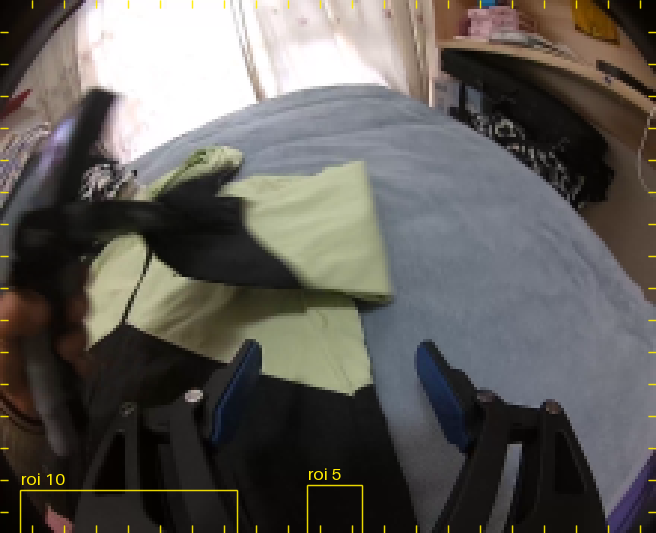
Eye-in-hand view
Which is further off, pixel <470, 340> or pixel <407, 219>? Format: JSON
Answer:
{"answer": "pixel <407, 219>"}
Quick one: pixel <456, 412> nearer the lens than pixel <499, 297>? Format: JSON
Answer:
{"answer": true}
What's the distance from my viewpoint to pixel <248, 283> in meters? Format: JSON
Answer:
{"answer_m": 0.199}
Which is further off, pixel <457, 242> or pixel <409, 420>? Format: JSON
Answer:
{"answer": "pixel <457, 242>"}
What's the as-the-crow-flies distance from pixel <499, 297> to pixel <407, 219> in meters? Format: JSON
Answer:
{"answer_m": 0.136}
